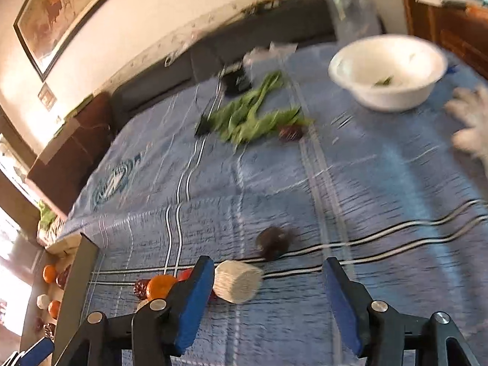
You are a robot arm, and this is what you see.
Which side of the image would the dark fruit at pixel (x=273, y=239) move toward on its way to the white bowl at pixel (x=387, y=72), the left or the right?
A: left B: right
B
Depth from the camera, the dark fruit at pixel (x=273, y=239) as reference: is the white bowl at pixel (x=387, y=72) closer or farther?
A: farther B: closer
A
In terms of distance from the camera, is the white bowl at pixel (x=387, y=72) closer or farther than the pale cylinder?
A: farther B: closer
A
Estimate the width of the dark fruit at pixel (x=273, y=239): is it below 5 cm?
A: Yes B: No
A
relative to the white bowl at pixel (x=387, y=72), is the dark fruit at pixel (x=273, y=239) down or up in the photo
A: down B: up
A
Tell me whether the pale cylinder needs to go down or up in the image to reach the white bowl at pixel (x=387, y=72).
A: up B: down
A
